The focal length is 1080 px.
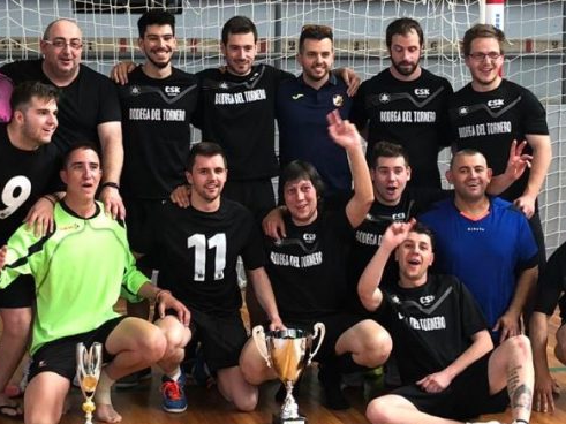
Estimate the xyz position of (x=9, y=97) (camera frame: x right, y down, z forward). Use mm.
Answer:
(-1180, -496, 4626)

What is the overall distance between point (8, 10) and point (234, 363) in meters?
3.84

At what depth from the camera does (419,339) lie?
4.43m

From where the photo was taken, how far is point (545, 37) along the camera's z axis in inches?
342

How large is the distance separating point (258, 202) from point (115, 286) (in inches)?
36.8

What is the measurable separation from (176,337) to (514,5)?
5.27 m

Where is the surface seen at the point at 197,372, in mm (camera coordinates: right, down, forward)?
(-400, 755, 5065)

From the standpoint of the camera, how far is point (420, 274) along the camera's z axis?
4460 millimetres

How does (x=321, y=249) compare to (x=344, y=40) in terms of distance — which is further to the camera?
(x=344, y=40)

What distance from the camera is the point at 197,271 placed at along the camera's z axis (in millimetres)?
4679

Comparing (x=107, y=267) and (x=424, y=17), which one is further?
(x=424, y=17)

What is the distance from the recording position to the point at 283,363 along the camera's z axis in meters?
4.32

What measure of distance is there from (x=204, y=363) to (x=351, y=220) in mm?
994

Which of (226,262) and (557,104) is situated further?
(557,104)

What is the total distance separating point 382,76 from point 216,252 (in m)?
1.21

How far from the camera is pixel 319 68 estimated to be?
504 cm

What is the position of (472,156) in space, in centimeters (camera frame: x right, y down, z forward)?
(79, -24, 460)

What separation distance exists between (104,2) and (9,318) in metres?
2.77

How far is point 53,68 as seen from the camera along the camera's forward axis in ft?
15.5

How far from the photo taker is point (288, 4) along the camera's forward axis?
7956mm

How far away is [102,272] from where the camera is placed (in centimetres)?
440
